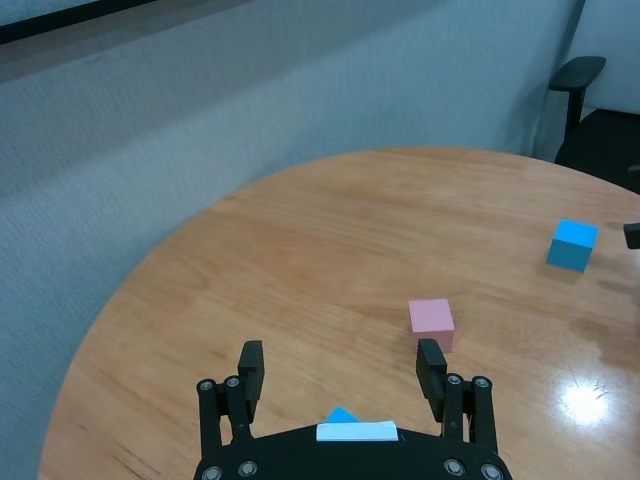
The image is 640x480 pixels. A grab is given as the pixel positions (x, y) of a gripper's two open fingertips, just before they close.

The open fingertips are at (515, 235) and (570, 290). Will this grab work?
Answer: No

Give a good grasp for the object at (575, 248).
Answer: [[538, 244], [603, 261]]

